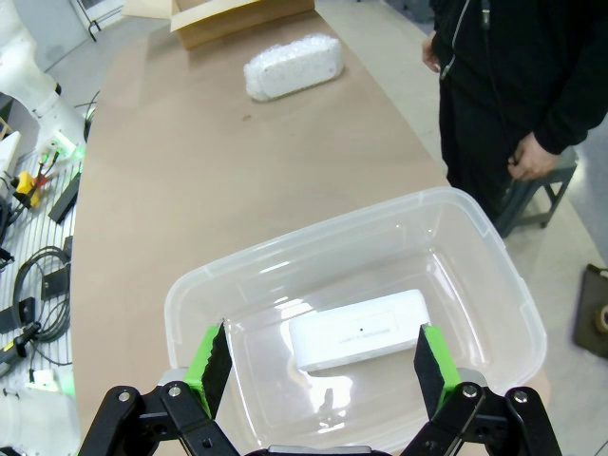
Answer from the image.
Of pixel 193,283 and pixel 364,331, pixel 193,283 is higher.
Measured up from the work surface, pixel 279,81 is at 39 millimetres.
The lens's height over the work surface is 386 millimetres.
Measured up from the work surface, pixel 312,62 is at 55 millimetres.
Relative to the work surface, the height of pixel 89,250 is 0 millimetres.
